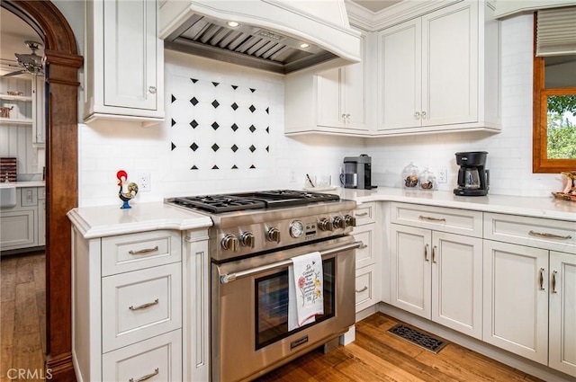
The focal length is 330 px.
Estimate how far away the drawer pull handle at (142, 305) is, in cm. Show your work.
Edge pixels: (129, 309), (158, 301)
Physical size ≈ 13.8 cm
Size in the image = sqrt((158 - 129)^2 + (309 - 301)^2) = 30 px
Distance = focal length * physical size / size in the image = 330 * 13.8 / 30 = 151.8 cm
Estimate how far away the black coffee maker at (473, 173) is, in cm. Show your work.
Edge pixels: (471, 151), (471, 196)
Physical size ≈ 33.8 cm
Size in the image = 196 - 151 = 45 px
Distance = focal length * physical size / size in the image = 330 * 33.8 / 45 = 247.9 cm
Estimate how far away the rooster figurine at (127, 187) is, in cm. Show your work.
Edge pixels: (123, 170), (127, 209)
Physical size ≈ 23.5 cm
Size in the image = sqrt((127 - 123)^2 + (209 - 170)^2) = 39 px
Distance = focal length * physical size / size in the image = 330 * 23.5 / 39 = 198.8 cm
